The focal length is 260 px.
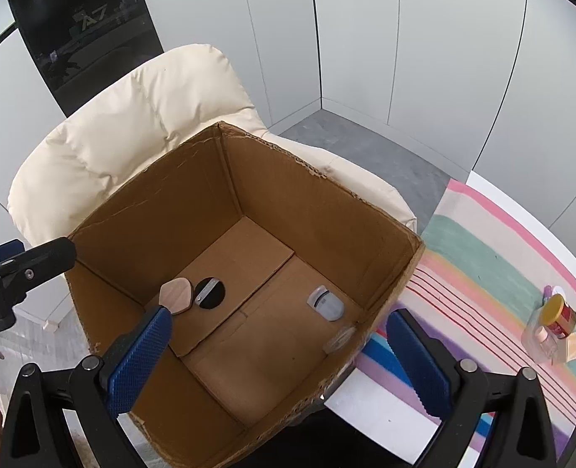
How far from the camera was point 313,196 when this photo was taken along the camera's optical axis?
0.28 m

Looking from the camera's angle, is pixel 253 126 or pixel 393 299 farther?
pixel 253 126

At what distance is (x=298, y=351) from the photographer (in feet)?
1.16

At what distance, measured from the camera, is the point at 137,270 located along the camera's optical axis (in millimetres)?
351

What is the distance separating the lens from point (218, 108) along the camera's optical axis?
0.43 m

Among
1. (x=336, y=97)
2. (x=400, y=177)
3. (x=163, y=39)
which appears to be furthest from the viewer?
(x=336, y=97)

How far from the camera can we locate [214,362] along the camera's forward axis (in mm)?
347

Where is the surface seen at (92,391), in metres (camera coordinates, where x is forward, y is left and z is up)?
(0.049, 0.057, -0.047)

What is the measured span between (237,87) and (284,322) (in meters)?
0.43

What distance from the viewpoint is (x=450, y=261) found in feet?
1.19

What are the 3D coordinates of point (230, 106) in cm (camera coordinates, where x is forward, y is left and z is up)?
(43.8, 10.6, 24.1)

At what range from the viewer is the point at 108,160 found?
36.2cm

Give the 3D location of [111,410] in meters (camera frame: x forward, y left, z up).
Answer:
(0.051, 0.053, -0.054)

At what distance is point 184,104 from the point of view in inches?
15.87

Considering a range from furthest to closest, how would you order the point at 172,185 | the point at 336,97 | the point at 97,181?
the point at 336,97, the point at 97,181, the point at 172,185

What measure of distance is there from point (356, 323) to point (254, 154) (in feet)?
0.90

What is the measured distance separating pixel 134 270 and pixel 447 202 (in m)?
0.56

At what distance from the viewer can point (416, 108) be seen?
36.56 inches

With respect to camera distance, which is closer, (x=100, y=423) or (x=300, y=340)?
(x=100, y=423)

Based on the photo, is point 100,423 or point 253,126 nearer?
point 100,423

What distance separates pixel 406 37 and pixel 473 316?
986 millimetres

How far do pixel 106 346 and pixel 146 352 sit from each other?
0.559 feet

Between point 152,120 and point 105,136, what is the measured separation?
94 millimetres
